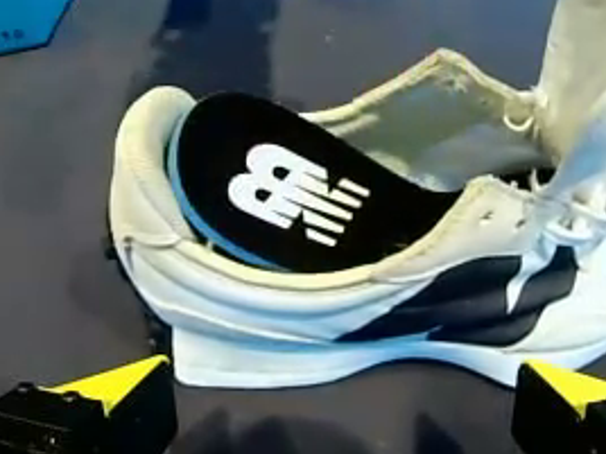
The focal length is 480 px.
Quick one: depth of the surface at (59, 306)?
roughly 0.225 m

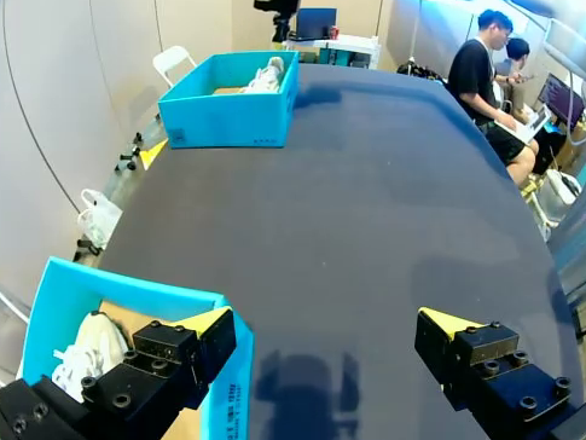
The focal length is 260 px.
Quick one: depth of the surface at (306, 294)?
roughly 0.364 m

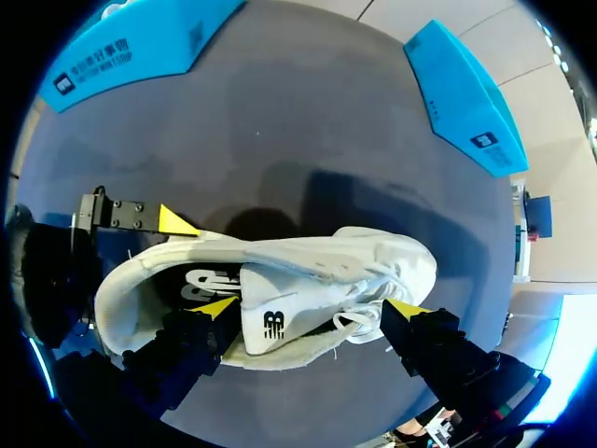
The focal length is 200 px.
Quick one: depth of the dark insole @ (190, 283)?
roughly 0.125 m

